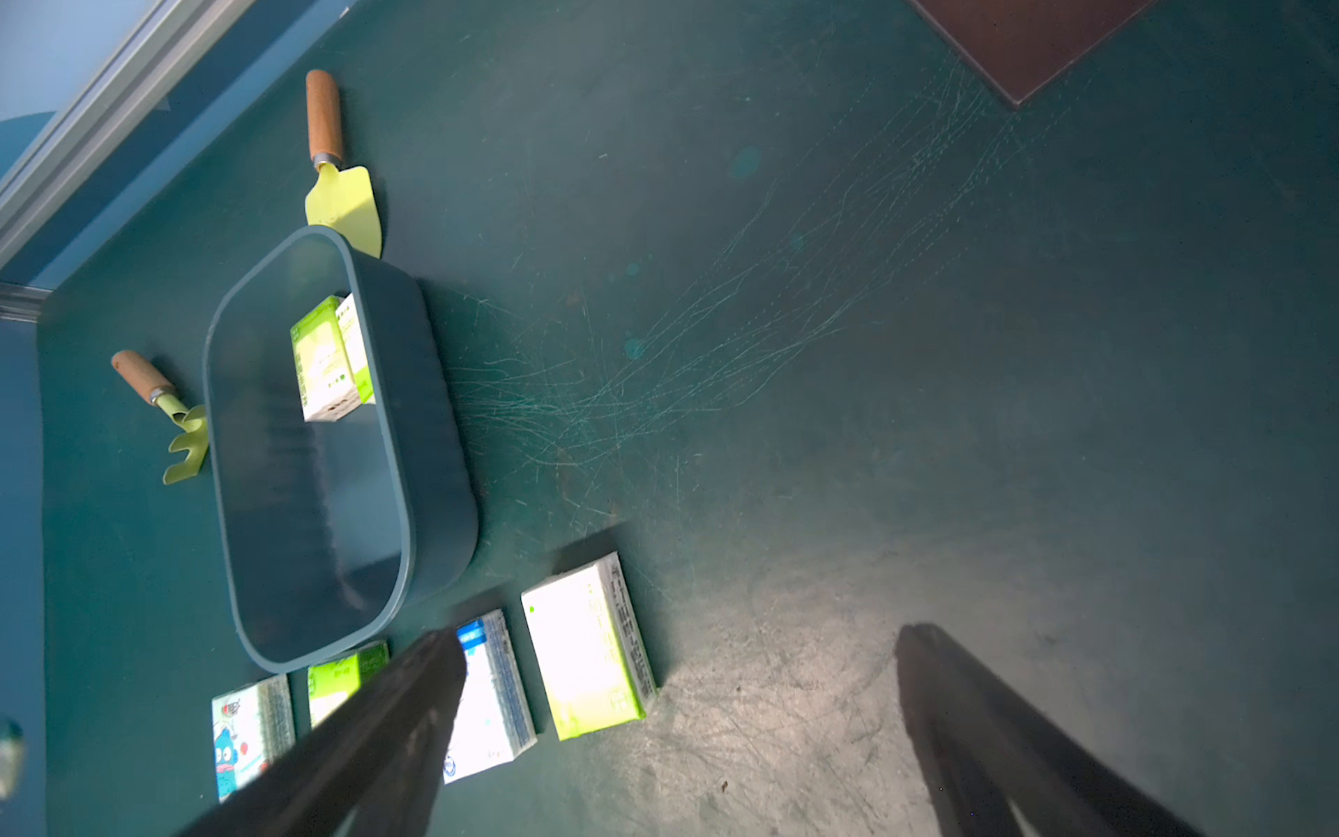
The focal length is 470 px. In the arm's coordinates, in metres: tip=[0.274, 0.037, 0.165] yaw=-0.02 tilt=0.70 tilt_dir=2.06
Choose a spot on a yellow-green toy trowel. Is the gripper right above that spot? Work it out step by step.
Yellow-green toy trowel: at (341, 204)
Where the gripper would land: (788, 543)
Gap right in the image ≈ -0.348 m
Gap up in the image ≈ 0.228 m
Image right, in the arm's axes = (cos(yaw), sin(yaw)) = (cos(-0.02), sin(-0.02)) = (1.000, -0.020)
Image up, in the arm's axes = (-sin(yaw), cos(yaw)) = (0.020, 1.000)
Move = gap right · image right + gap up · image up = -0.348 · (1.000, -0.020) + 0.228 · (0.020, 1.000) = (-0.343, 0.235) m
Goal = tip + move = (0.274, 0.037) + (-0.343, 0.235) = (-0.069, 0.272) m
Length of the move = √((-0.343)² + 0.235²) = 0.416 m
Lined up (within 0.02 m)? 0.416 ≥ 0.02, so no
